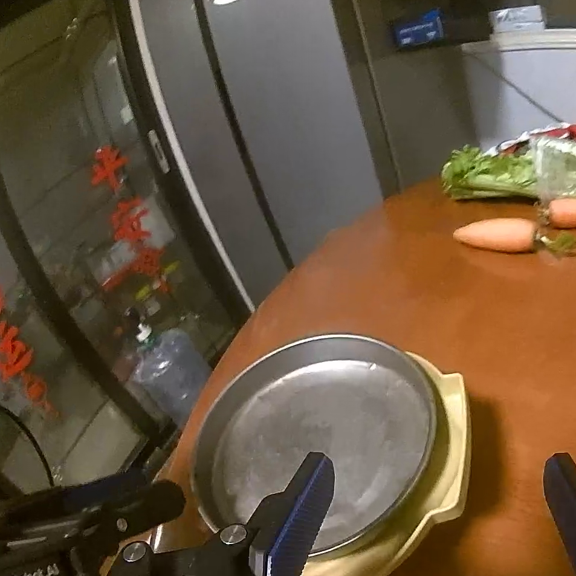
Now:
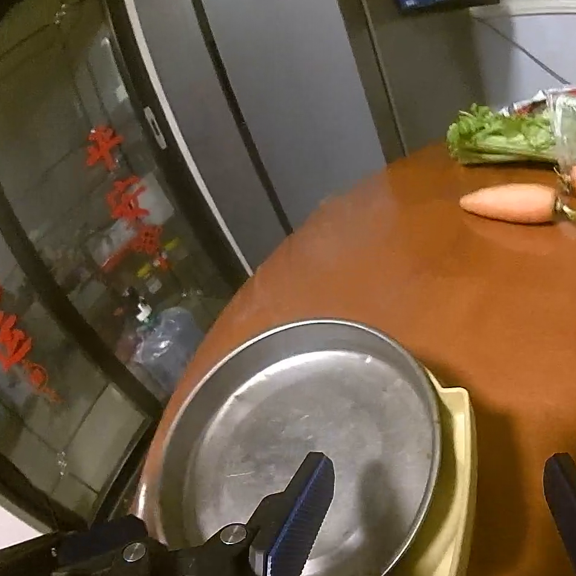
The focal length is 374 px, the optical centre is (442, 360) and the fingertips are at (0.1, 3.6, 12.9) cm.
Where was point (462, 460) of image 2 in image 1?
[458, 422]
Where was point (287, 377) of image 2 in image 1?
[304, 381]
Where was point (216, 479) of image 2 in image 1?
[242, 461]
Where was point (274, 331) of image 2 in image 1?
[293, 344]
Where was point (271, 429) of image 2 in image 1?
[292, 421]
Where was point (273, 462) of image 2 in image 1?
[295, 446]
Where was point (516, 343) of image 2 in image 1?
[500, 349]
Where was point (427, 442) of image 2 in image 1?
[424, 421]
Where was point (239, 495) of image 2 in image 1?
[263, 474]
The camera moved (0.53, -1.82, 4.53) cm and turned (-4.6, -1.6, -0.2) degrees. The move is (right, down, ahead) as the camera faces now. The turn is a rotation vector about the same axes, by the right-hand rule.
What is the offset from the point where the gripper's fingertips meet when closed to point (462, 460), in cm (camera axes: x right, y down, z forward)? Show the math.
Match in image 1: (458, 422)
Lens distortion: small
With the camera's turn undone = (458, 422) rotated by (4.6, 1.6, 0.2) degrees = (468, 392)
Shift in y = 392 - 460 = -68 px
Pixels from centre = 392 - 360 = 32 px
Depth = (focal length * move down - pixels from centre * move ahead) / shift = (374 * (-1.82) - 32 * 4.53) / (-68) = (-680.68 - 144.96) / (-68) = -825.64 / (-68) = 12.1 cm
Right of the camera = (x - centre x) * depth / focal length = (462 - 442) * 12.1 / 374 = 0.6 cm
Down from the camera = (y - centre y) * depth / focal length = (460 - 360) * 12.1 / 374 = 3.2 cm
Offset = (right, down, depth) - fingertips = (0.6, 3.2, 12.1) - (0.1, 3.6, 12.9) = (0.5, -0.4, -0.8) cm
Between the fingers? yes
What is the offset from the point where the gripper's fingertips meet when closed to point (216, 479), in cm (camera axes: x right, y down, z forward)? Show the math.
Match in image 1: (242, 461)
Lens distortion: too large to triangulate
Depth ≈ 15.0 cm
Right of the camera ≈ -10.9 cm
Down from the camera ≈ 5.8 cm
Offset = (right, down, depth) - fingertips = (-10.9, 5.8, 15.0) - (0.1, 3.6, 12.9) = (-11.0, 2.2, 2.1) cm
Between the fingers? no
